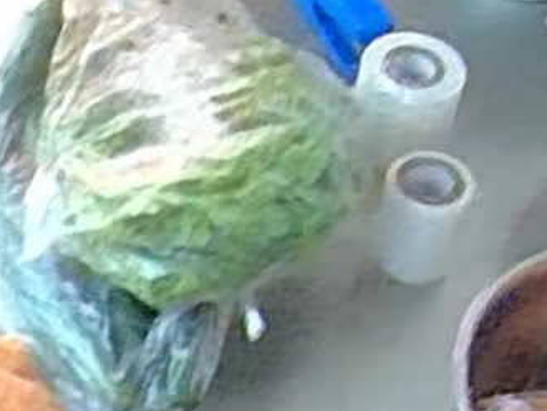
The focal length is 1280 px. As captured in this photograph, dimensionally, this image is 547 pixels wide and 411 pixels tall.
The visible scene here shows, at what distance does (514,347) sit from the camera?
66.0 cm

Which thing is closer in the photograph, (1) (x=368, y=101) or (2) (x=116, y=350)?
(2) (x=116, y=350)

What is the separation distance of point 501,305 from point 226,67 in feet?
0.68

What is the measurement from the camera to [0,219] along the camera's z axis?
72.9 cm

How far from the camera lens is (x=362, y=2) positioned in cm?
84.3

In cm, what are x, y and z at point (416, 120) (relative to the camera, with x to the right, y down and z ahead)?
(8.6, -5.2, 78.0)

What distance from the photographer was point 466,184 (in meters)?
0.72

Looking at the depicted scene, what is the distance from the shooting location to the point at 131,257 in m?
0.65

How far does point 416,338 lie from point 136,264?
16.0 centimetres

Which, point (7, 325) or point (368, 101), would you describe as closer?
point (7, 325)

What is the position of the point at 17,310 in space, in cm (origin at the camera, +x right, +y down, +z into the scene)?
(-14.0, 5.8, 69.3)

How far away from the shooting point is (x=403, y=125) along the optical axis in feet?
2.54

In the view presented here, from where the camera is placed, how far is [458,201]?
0.73 m

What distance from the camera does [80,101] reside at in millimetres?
732

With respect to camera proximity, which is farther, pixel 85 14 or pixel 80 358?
pixel 85 14

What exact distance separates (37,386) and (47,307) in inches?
1.68

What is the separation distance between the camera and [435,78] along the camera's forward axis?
30.89 inches

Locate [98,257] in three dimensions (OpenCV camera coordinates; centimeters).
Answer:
(-9.1, 2.7, 65.9)

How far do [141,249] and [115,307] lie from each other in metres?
0.04

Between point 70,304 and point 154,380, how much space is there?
0.218ft

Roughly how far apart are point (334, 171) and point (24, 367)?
19.5 centimetres
